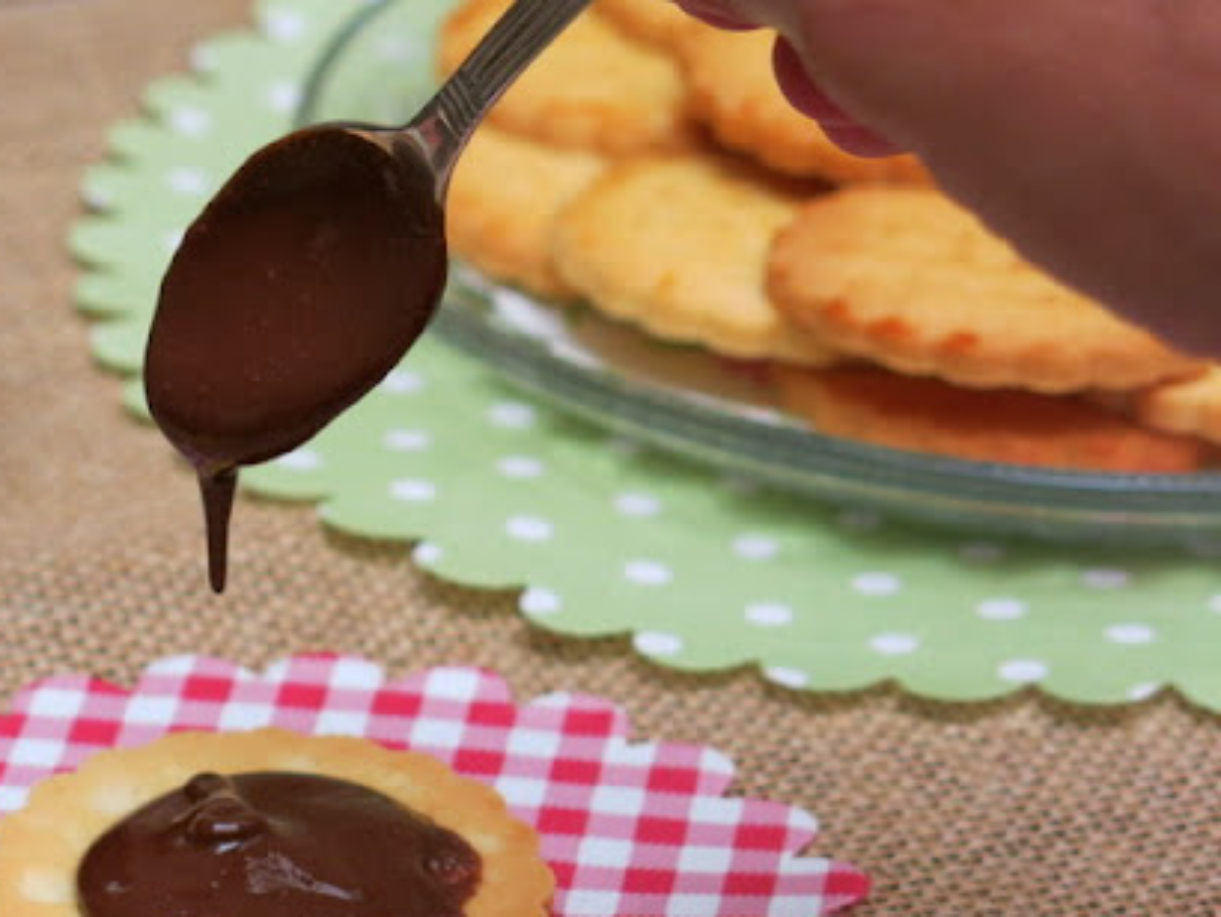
Along the camera's viewing axis, the chocolate topping on cookie at (272, 876) is 45.2 cm out.
In terms of distance to the camera, between the golden brown cookie at (203, 820) and the surface at (427, 465) the larger belongs to the surface at (427, 465).
The actual distance between the chocolate topping on cookie at (272, 876) and the golden brown cookie at (203, 820) is close to 1.1 cm.
Of the pair the surface at (954, 4) and the surface at (680, 486), the one farther out is the surface at (680, 486).
The range from the camera to the surface at (829, 52) is 39.1 cm.
